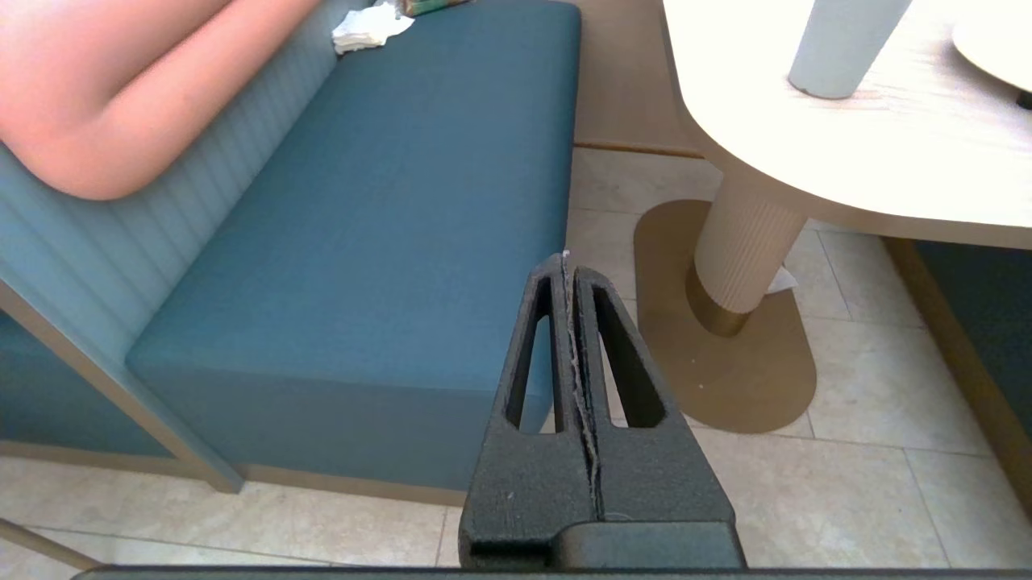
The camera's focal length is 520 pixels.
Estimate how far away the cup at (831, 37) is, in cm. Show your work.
Real size: about 6.4 cm
Edges: (805, 28), (878, 54)
Size in the image = sqrt((878 - 805)^2 + (54 - 28)^2) = 77 px
Depth = focal length * real size / size in the image = 520 * 6.4 / 77 = 43.2 cm
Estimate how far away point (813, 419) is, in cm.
105.7
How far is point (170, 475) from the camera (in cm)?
96.7
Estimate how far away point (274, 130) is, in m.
0.858
